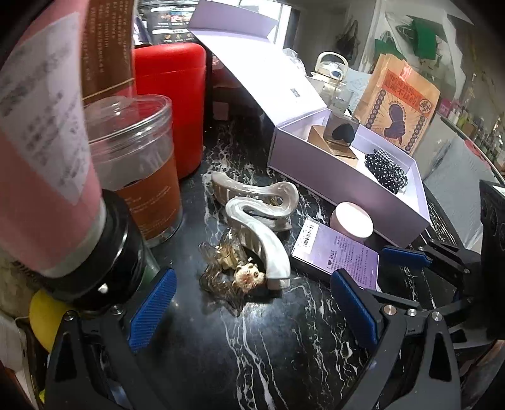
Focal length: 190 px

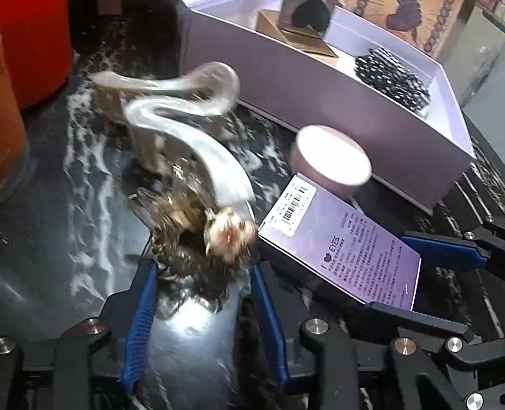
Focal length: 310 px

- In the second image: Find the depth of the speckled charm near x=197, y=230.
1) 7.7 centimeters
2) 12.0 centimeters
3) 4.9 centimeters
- 2
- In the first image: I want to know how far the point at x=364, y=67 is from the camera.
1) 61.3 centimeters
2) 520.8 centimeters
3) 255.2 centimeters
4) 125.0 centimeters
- 4
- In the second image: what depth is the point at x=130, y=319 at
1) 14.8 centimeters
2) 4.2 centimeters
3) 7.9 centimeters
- 3
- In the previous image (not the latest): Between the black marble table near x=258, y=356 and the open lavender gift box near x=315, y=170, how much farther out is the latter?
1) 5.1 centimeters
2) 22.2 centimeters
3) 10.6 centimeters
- 3
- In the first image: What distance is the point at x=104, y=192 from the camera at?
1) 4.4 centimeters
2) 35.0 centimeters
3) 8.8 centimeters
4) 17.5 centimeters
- 3
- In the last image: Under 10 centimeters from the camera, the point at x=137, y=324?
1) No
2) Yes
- 2
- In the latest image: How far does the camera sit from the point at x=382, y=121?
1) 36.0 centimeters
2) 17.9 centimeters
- 2
